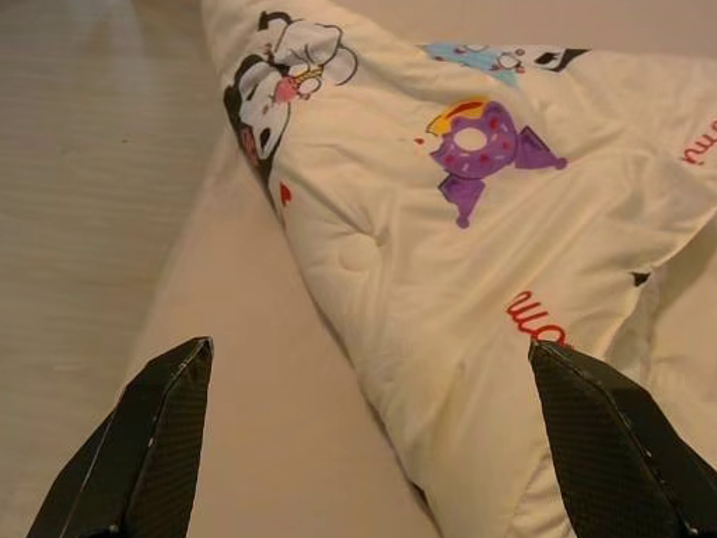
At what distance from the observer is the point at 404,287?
0.457 metres

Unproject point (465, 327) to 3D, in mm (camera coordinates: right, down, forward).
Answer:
(78, 43, 423)

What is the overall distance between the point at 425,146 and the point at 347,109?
8.3cm

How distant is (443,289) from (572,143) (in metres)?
0.192

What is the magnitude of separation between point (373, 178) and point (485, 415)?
23.1 cm

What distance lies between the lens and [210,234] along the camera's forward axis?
24.41 inches

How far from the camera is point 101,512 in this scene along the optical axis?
0.066 meters

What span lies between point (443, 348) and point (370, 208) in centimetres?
14.6

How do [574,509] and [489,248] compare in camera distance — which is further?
[489,248]

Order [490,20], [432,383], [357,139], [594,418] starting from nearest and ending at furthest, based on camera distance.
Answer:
[594,418]
[432,383]
[357,139]
[490,20]

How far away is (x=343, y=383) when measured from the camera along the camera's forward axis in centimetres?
51.6

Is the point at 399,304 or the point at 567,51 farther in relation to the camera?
the point at 567,51

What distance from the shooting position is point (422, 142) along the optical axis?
1.734 ft

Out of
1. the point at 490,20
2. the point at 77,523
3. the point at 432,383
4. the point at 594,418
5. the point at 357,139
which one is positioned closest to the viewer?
the point at 77,523

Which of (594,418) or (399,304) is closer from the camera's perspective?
(594,418)

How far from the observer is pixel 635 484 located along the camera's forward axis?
3.12 inches

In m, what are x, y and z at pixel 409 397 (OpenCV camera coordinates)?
(0.037, 0.094, 0.420)

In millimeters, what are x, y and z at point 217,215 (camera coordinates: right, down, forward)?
(-157, -60, 637)

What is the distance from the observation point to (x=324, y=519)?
44.4 centimetres

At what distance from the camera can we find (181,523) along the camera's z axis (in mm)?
86

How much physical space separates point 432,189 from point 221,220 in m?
0.250

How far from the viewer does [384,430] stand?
488 millimetres

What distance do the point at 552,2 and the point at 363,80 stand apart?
44.9 centimetres
